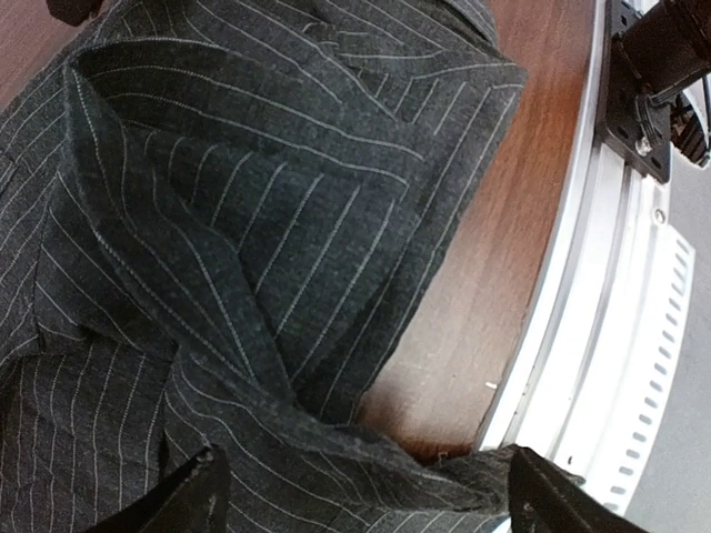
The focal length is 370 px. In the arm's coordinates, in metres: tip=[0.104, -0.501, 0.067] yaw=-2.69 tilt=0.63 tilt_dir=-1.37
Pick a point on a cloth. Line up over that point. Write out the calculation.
Cloth: pixel (240, 180)
Where the gripper would land: (354, 446)
Offset right in the picture ≈ -0.044 m
Offset up in the picture ≈ 0.096 m
Picture right, in the arm's axes = (cos(yaw), sin(yaw)) = (cos(-2.69), sin(-2.69)) = (-0.900, -0.436)
Picture up, in the arm's axes = (-sin(yaw), cos(yaw)) = (0.436, -0.900)
Move = offset right × picture right + offset up × picture up = -0.044 × (-0.900, -0.436) + 0.096 × (0.436, -0.900) = (0.081, -0.067) m
Goal = tip + move = (0.104, -0.501) + (0.081, -0.067) = (0.185, -0.568) m
Length of the move = √(0.081² + (-0.067)²) = 0.105 m
Lined up before moving (within 0.02 m)? 0.105 ≥ 0.02, so no
